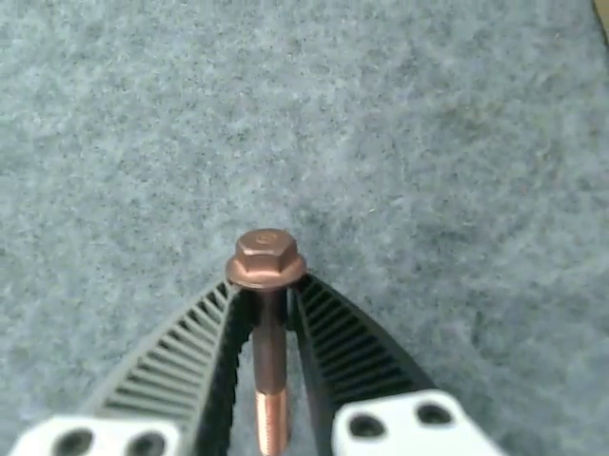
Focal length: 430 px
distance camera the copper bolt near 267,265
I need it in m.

About 0.116 m.

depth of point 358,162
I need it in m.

About 0.165 m.

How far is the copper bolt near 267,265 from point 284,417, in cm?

About 5.5 cm.

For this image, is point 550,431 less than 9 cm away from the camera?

No.

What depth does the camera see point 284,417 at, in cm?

About 13.7 cm.

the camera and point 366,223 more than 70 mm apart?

Yes.

